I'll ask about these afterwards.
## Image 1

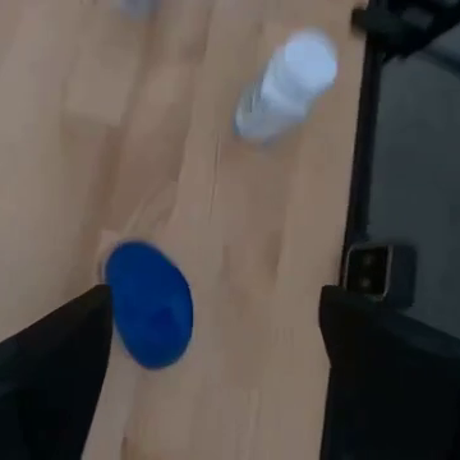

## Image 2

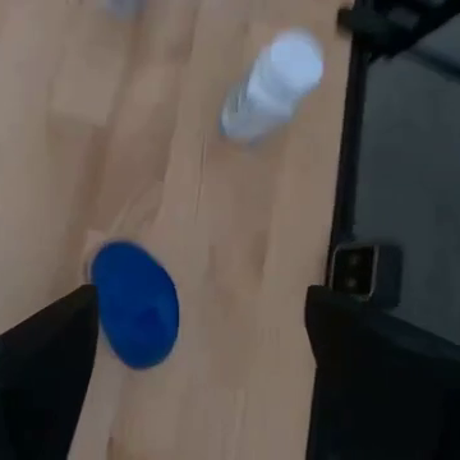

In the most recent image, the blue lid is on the left.
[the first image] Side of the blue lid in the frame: left.
